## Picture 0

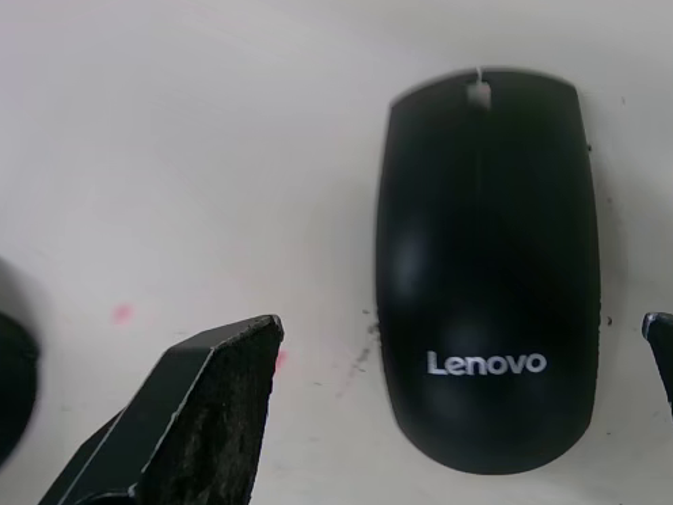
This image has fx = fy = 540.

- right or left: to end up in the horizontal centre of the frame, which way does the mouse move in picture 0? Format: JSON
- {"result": "left"}
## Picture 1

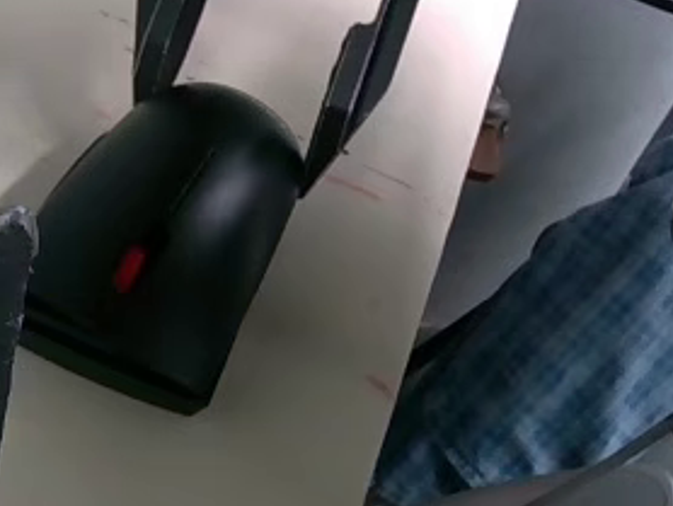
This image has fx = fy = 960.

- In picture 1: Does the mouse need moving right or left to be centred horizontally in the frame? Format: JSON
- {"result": "right"}
